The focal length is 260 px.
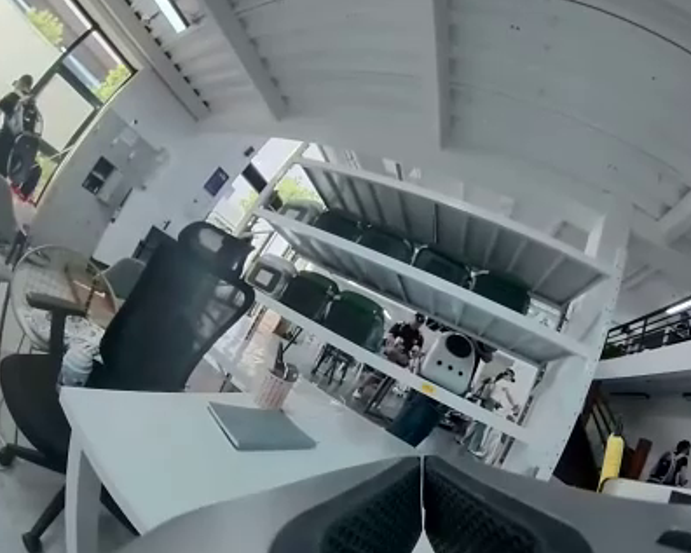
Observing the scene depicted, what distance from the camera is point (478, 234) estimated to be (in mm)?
1431

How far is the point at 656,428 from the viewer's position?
6.961ft

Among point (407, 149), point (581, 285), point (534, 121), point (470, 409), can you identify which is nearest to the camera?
point (470, 409)

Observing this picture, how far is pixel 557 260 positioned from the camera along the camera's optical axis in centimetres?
113.0

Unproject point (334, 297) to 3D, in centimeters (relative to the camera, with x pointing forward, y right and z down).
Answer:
(150.2, -6.4, 11.4)

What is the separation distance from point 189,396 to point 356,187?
62.02 inches

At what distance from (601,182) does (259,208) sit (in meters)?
2.596

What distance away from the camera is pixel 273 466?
1.421ft

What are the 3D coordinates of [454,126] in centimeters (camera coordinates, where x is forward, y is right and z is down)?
(218.0, 89.3, -140.3)

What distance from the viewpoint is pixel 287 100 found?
3.221m

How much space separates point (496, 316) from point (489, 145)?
6.056ft

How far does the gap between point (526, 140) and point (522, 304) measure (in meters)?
1.578

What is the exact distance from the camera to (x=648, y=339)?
284.2cm

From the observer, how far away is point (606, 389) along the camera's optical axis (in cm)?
372.6

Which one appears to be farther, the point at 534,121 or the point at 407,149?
the point at 407,149

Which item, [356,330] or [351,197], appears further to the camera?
[351,197]

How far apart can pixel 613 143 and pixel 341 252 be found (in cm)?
209.7

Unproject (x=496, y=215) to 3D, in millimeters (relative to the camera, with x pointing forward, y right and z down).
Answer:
(1223, 749, -346)

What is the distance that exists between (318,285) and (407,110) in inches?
76.44

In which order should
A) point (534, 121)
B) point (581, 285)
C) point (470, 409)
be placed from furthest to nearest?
1. point (534, 121)
2. point (581, 285)
3. point (470, 409)

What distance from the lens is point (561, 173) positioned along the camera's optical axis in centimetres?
177.2

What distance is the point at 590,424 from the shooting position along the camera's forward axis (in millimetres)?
3275
